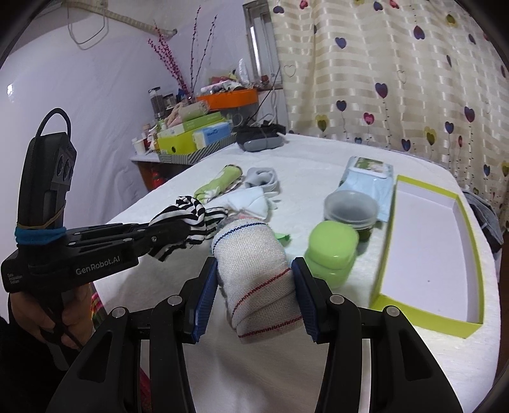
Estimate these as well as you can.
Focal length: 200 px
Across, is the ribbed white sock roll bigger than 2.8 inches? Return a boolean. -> false
